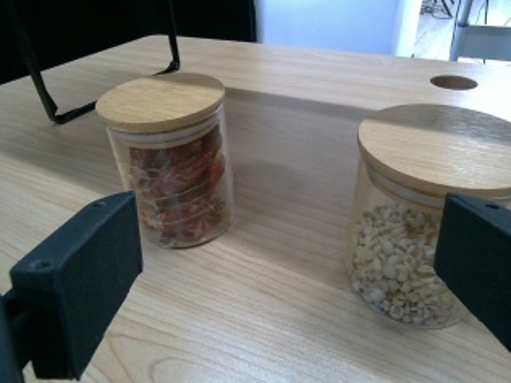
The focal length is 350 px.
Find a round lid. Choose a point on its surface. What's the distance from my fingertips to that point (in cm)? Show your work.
Where the fingertips would meet: pixel (283, 215), depth ~ 11.2 cm
Round lid: pixel (157, 104), depth ~ 17.8 cm
Ahead = object depth - fingertip depth = 17.8 - 11.2 = 6.6 cm
Right of the fingertips ~ -5.9 cm
Down from the fingertips ~ -5.2 cm
Straight-line distance = sqrt(ahead**2 + right**2 + down**2) = sqrt(6.6**2 + (-5.9)**2 + (-5.2)**2) = 10.3 cm
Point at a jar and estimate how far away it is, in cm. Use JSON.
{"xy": [437, 149], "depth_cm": 13.3}
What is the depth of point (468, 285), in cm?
8.6
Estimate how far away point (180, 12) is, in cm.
165.5
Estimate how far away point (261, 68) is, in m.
0.48
